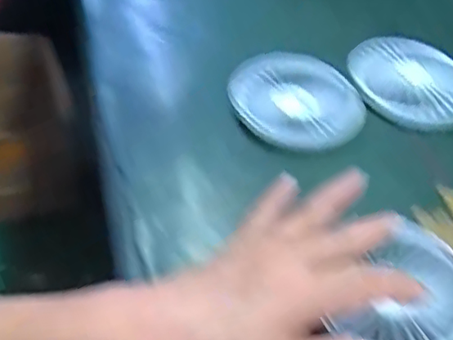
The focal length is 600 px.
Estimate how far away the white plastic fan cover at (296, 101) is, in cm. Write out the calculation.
Edge pixels: (229, 101), (363, 101)
Physical size ~ 9.8 cm
Size in the image = 363 - 229 = 134 px
Distance = focal length * physical size / size in the image = 600 * 9.8 / 134 = 43.9 cm
